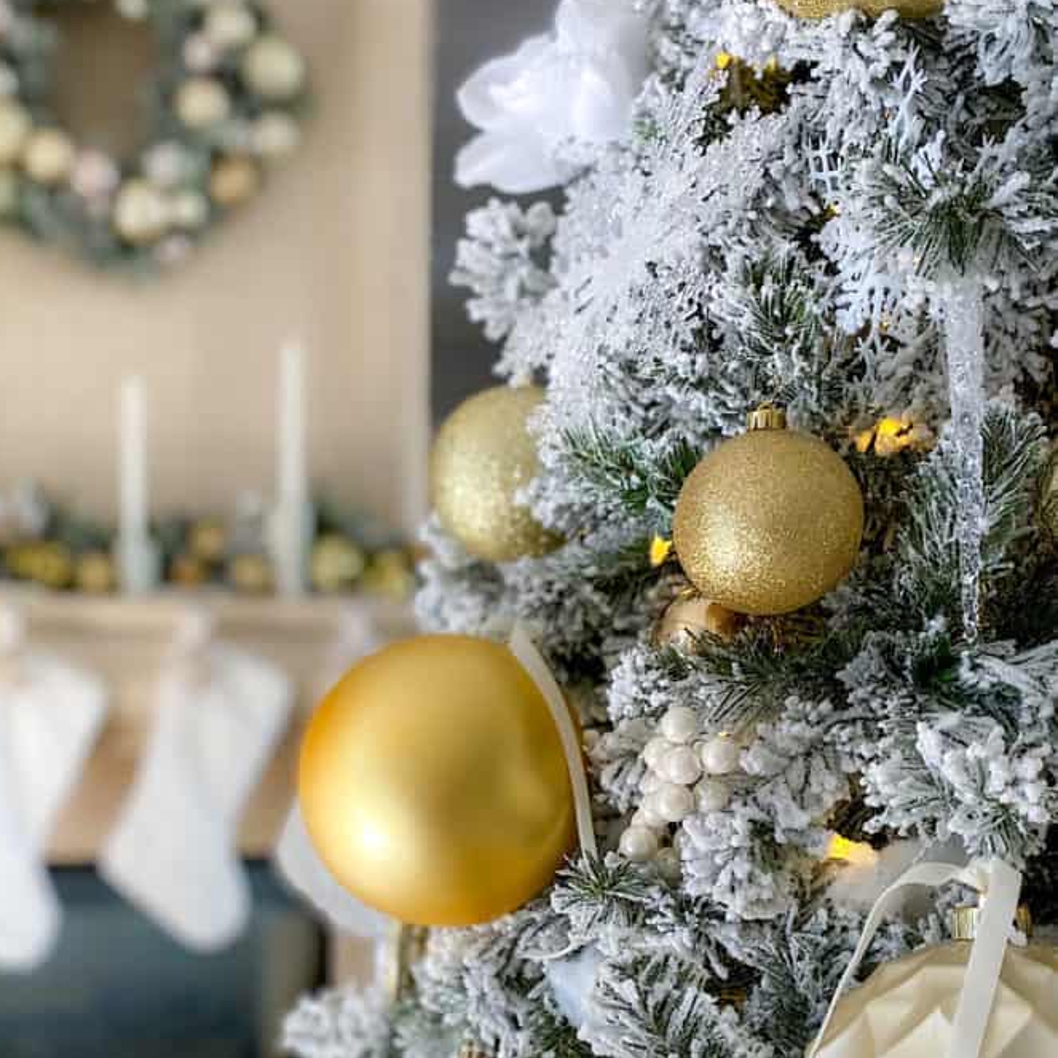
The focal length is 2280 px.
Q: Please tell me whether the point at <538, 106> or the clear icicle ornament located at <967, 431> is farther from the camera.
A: The point at <538, 106> lies farther out.
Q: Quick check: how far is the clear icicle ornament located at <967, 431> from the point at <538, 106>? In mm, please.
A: The distance is about 218 millimeters.
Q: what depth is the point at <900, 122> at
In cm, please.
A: Its depth is about 68.2 centimeters.
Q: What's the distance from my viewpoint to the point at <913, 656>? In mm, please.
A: Around 705 millimeters.
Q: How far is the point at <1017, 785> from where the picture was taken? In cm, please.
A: Somewhere near 65.8 centimeters.
